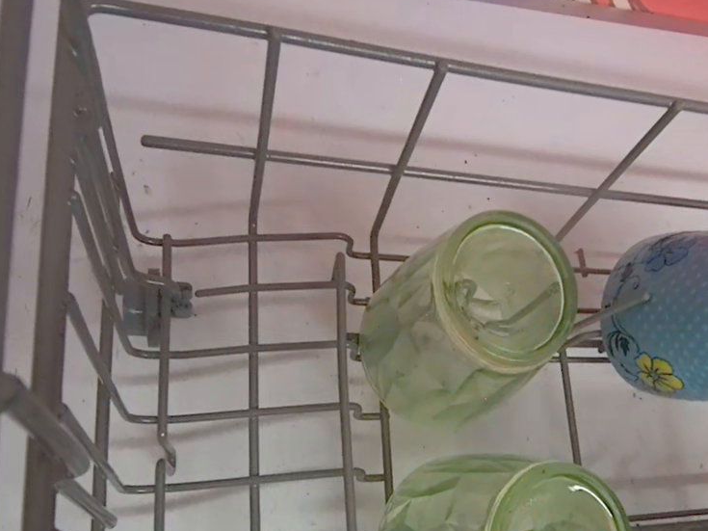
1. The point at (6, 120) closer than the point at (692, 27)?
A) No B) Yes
B)
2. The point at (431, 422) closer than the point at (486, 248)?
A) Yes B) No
B)
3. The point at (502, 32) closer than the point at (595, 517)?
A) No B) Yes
A)
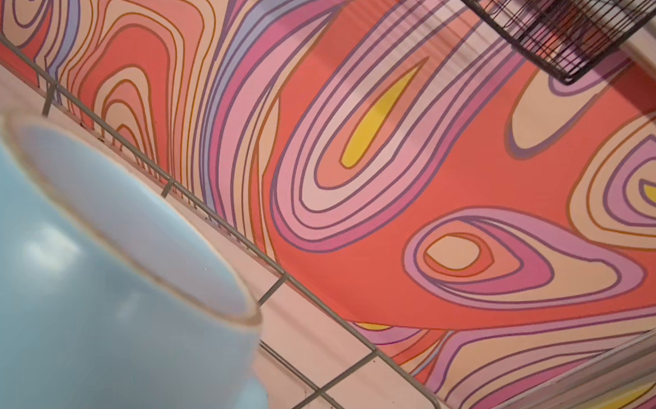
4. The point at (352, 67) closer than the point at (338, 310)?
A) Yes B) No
A)
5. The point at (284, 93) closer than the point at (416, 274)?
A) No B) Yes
B)
